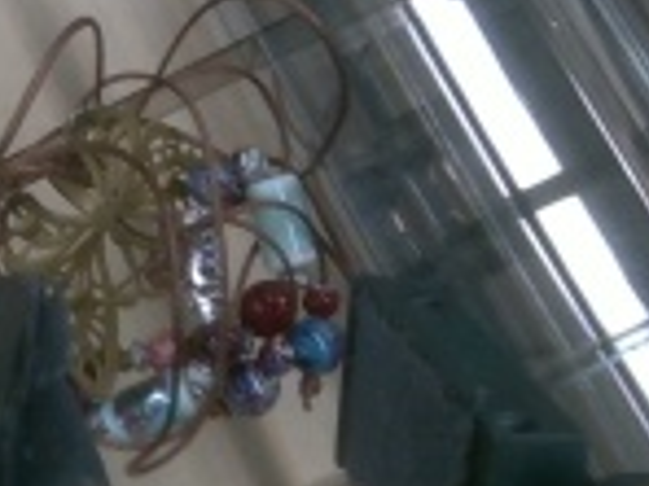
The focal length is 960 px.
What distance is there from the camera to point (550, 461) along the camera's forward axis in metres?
0.077

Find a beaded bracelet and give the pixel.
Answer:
(181, 273)

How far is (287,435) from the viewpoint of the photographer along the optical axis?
0.752 feet

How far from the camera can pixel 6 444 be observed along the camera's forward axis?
70 millimetres

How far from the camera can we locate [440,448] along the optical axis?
8.3 centimetres

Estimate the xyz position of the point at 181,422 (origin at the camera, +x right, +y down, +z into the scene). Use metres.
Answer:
(-0.023, 0.029, 0.153)

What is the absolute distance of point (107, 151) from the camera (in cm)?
14.9

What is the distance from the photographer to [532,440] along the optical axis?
76 millimetres

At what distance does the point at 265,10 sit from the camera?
0.249 metres

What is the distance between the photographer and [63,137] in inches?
5.79
